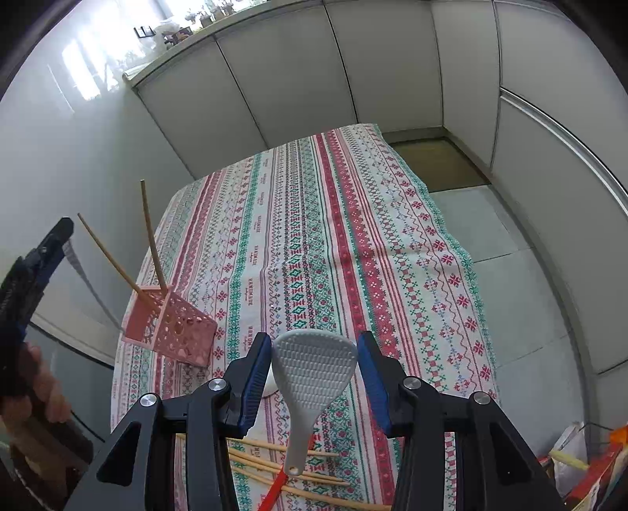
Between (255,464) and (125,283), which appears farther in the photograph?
(125,283)

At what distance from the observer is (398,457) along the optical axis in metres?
0.18

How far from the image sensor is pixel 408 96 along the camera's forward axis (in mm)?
745

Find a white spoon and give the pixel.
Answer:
(271, 387)

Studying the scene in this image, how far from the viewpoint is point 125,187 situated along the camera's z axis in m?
0.59

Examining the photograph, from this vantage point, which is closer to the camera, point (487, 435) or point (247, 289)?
point (487, 435)

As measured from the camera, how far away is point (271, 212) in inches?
16.44

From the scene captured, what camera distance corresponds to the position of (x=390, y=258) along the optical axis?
294 mm

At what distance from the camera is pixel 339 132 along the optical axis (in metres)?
0.51

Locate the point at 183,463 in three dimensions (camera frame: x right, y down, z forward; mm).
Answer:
(-177, 250, 215)

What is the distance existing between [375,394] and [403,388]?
0.50 inches

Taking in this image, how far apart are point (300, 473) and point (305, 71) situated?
103.7cm

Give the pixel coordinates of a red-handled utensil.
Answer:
[275,488]

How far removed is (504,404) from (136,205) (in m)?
1.23

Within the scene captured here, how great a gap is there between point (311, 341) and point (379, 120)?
1051 mm

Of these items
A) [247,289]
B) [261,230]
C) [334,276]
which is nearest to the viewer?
[334,276]

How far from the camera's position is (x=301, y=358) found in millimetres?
114

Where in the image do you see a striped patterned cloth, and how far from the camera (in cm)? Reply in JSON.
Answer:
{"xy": [314, 236], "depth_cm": 35.3}

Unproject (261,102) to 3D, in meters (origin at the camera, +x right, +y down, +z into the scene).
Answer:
(-0.210, -0.683, 0.753)

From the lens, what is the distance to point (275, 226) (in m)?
0.39
